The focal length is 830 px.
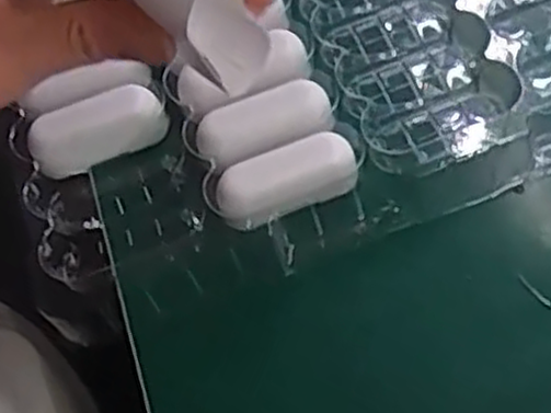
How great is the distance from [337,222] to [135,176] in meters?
0.100

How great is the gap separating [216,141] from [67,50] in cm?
14.0

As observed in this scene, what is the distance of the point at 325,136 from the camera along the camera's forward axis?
1.195 feet

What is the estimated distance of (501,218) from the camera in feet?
1.209

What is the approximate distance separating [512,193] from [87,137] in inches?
7.74

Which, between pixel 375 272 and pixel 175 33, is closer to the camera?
pixel 175 33

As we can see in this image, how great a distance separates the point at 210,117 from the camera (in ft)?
1.230

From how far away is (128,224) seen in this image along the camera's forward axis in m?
0.386

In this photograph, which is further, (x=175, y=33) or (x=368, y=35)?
(x=368, y=35)

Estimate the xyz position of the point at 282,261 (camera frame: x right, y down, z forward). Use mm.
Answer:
(3, 24, 364)

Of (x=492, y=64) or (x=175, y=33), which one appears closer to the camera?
(x=175, y=33)

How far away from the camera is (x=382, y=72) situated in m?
0.394

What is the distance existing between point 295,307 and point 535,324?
4.08 inches

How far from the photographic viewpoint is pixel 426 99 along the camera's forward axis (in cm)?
38.7

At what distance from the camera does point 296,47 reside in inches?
15.48

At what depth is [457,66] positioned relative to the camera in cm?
39.2

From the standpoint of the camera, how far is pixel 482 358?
0.351 metres

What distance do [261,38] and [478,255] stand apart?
16.3cm

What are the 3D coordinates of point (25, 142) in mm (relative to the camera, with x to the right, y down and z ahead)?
(-115, -29, 382)

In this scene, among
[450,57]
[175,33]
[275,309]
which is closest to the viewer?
[175,33]

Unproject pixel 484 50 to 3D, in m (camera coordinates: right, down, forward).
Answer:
(0.100, -0.074, 0.391)

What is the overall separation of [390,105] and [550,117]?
7.3 cm

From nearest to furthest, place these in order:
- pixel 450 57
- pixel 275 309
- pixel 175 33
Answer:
pixel 175 33 → pixel 275 309 → pixel 450 57
